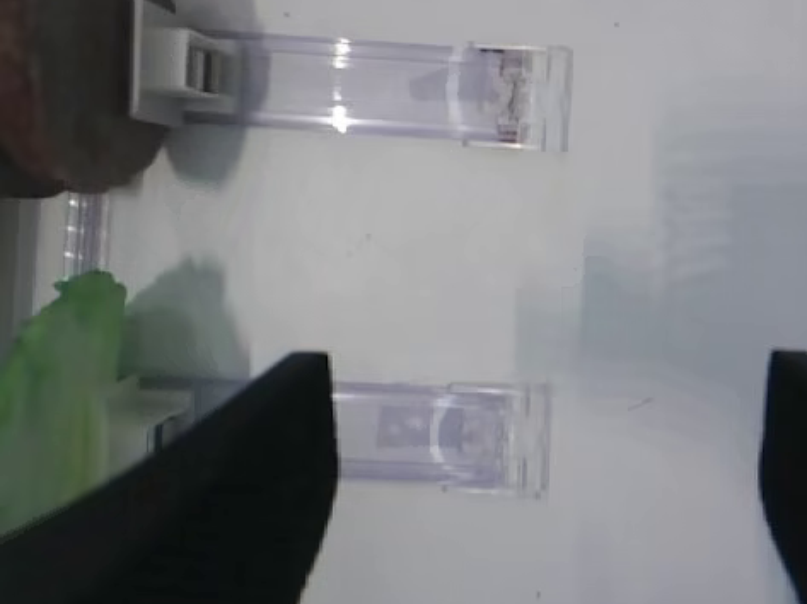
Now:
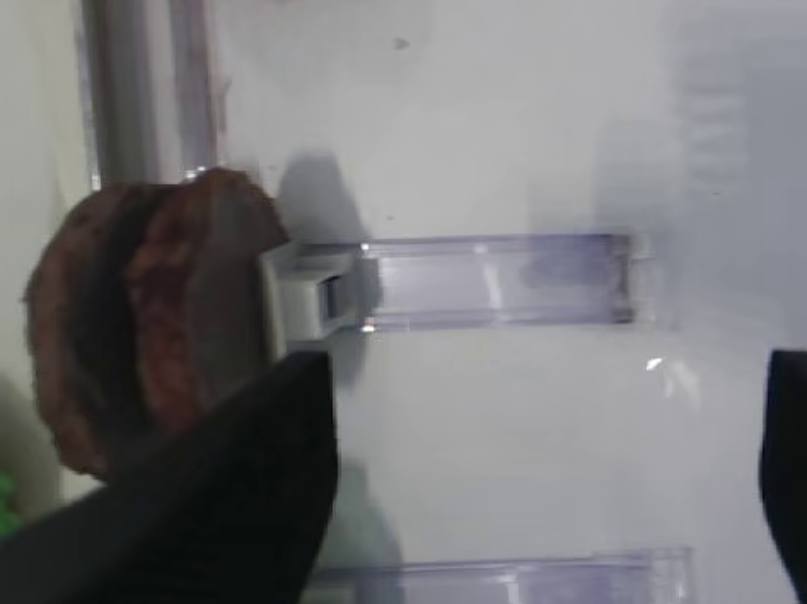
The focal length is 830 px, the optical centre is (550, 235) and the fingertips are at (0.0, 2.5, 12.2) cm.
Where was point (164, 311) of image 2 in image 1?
out of view
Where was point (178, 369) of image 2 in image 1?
[11, 30]
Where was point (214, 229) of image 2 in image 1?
out of view
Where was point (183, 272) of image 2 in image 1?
out of view
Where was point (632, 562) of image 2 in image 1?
[489, 392]
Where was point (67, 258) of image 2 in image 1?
out of view
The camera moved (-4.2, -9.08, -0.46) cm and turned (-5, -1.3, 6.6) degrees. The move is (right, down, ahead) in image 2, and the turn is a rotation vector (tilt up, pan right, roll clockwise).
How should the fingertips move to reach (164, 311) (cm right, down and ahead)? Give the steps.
Match in image 1: out of view, so can't triangulate
Depth by eye ≈ 21.5 cm
Right of the camera = (x − centre x) × depth ÷ focal length = (164 − 550) × 21.5 ÷ 830 = -10.0 cm
Down from the camera = (y − centre y) × depth ÷ focal length = (311 − 235) × 21.5 ÷ 830 = 2.0 cm
Offset = (right, down, depth) − fingertips = (-10.0, 2.0, 21.5) − (0.0, 2.5, 12.2) = (-10.0, -0.5, 9.3) cm
If I closed now, would that point be between the fingertips? no
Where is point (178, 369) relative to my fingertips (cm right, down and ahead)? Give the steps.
Match in image 1: (11, 30)
Lens distortion: small
Without the rotation = (11, 30) rotated by (5, 1.3, -6.6) degrees = (2, 19)
Parallax in y = 19 − 369 = -350 px
Pixels from centre = 19 − 235 = -216 px
Depth = (focal length × move down − pixels from centre × move ahead) ÷ parallax = (830 × (-9.08) − (-216) × (-0.46)) ÷ (-350) = (-7536.4 − 99.36) ÷ (-350) = -7635.76 ÷ (-350) = 21.8 cm
Right of the camera = (x − centre x) × depth ÷ focal length = (178 − 550) × 21.8 ÷ 830 = -9.8 cm
Down from the camera = (y − centre y) × depth ÷ focal length = (369 − 235) × 21.8 ÷ 830 = 3.5 cm
Offset = (right, down, depth) − fingertips = (-9.8, 3.5, 21.8) − (0.0, 2.5, 12.2) = (-9.8, 1.0, 9.6) cm
If I closed now, would that point be between the fingertips? no
